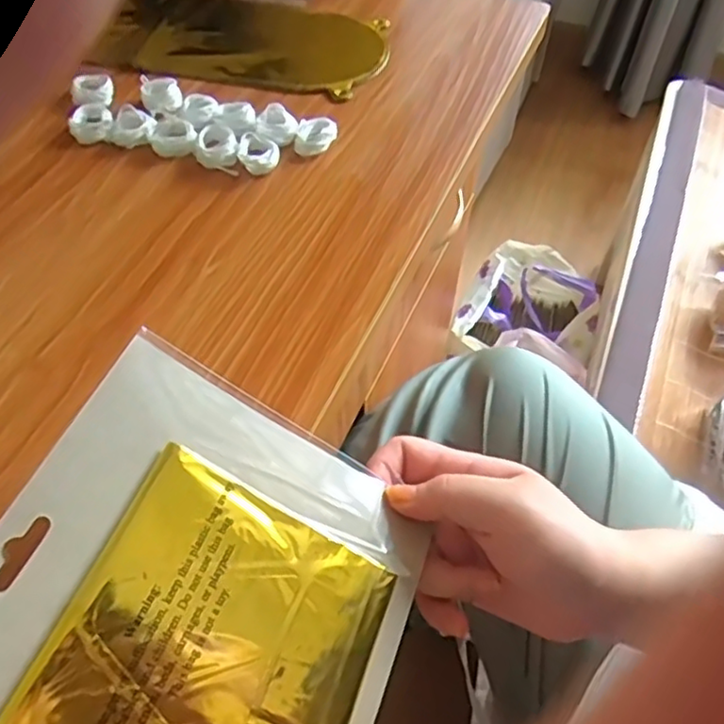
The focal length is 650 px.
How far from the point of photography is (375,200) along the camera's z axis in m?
0.409

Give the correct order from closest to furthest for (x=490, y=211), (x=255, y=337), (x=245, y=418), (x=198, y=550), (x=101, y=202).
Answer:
(x=198, y=550), (x=245, y=418), (x=255, y=337), (x=101, y=202), (x=490, y=211)

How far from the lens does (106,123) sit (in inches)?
17.19

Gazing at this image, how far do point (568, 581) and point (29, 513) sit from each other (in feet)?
0.722

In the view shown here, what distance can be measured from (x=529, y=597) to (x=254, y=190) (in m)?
0.281

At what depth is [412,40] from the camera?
0.514 m

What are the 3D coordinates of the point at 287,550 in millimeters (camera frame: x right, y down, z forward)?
(-31, 78, 271)

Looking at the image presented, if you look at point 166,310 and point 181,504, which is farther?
point 166,310

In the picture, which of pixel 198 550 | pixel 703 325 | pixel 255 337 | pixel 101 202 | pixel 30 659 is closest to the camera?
pixel 30 659

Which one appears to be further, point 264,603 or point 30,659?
point 264,603

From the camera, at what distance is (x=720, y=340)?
75.1 cm

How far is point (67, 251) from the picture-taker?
375mm

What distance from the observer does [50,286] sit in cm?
35.7

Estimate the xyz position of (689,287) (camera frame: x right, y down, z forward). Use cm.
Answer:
(41.1, -9.4, 82.1)

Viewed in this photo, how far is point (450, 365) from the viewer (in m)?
0.518

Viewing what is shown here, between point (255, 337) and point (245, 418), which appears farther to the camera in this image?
point (255, 337)

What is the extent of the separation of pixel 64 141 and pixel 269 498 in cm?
30.3

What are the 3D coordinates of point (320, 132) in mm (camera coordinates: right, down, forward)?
(-27, -151, 431)

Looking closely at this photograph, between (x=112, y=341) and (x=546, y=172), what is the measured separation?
1.509 meters

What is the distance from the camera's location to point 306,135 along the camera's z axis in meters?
0.435

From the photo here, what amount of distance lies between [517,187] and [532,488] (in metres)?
1.490

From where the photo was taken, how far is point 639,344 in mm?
826

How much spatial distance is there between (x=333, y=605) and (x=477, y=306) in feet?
2.648
